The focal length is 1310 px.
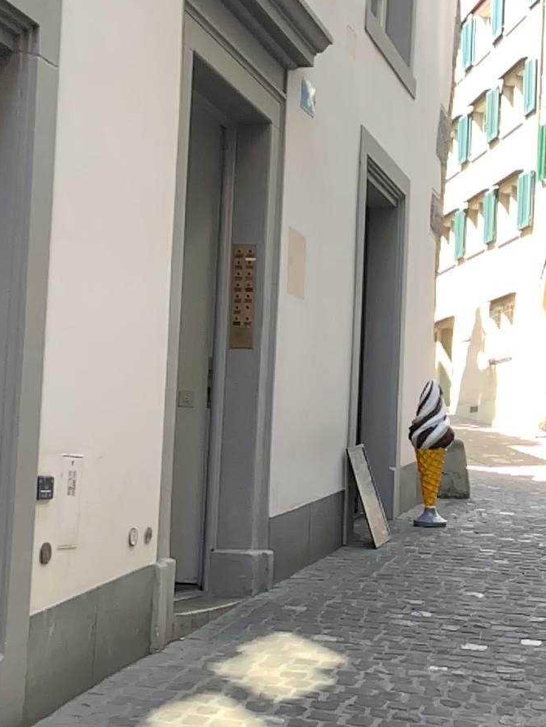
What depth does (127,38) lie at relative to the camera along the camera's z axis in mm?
4625

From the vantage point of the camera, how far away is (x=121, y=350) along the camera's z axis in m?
4.56

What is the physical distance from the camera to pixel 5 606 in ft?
12.4

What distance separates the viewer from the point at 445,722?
4.13 m

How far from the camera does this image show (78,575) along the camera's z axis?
432 centimetres

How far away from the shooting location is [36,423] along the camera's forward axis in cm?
392

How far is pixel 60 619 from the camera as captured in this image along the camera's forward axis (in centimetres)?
420

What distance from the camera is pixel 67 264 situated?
410cm

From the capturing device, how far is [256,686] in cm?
447
